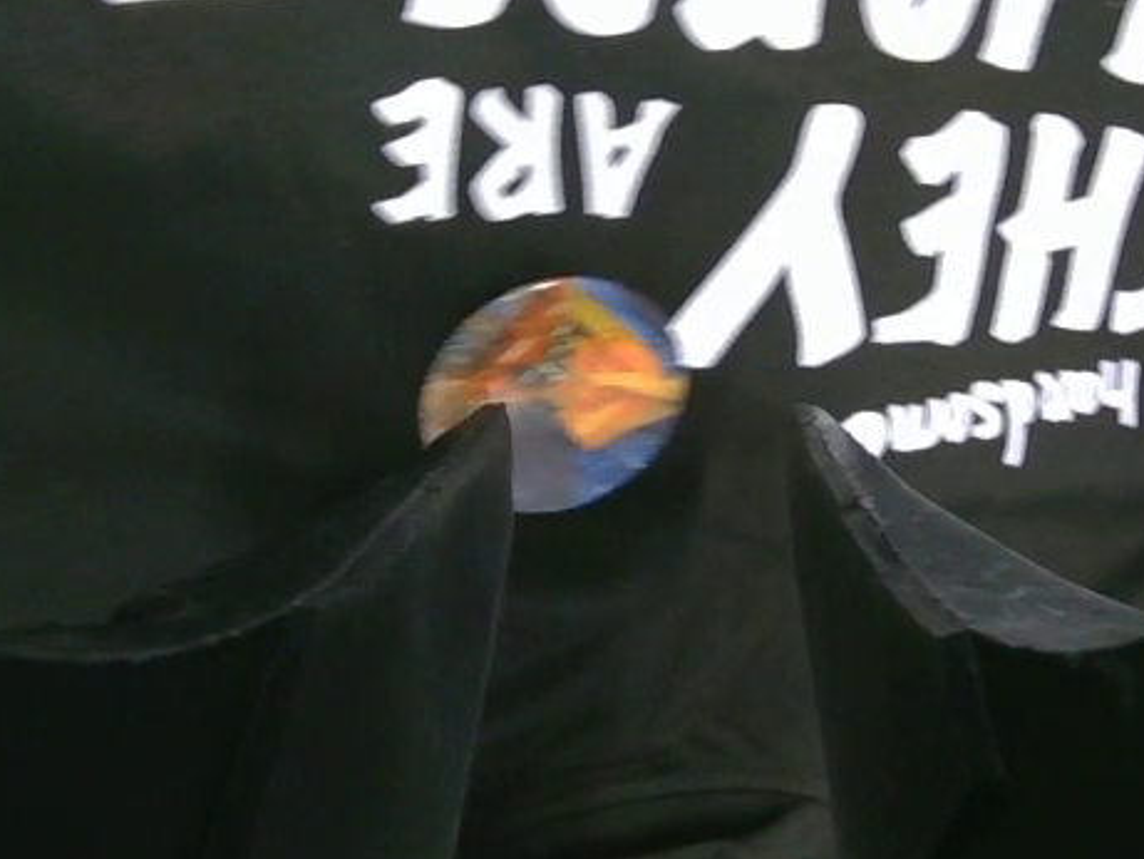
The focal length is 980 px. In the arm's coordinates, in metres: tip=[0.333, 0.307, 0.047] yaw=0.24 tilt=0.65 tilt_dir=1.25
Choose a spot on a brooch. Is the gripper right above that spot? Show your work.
Brooch: pixel (557, 393)
Where the gripper would land: (613, 386)
Gap right in the image: about -0.010 m
Gap up in the image: about 0.000 m
Image right, in the arm's axes = (cos(yaw), sin(yaw)) = (cos(0.24), sin(0.24)) = (0.971, 0.238)
Image up, in the arm's axes = (-sin(yaw), cos(yaw)) = (-0.238, 0.971)
Move = gap right * image right + gap up * image up = -0.010 * (0.971, 0.238) + 0.000 * (-0.238, 0.971) = (-0.010, -0.002) m
Goal = tip + move = (0.333, 0.307) + (-0.010, -0.002) = (0.323, 0.305) m
Length of the move = sqrt((-0.010)^2 + (-0.002)^2) = 0.010 m
Lined up (within 0.02 m)? 0.010 < 0.02, so yes
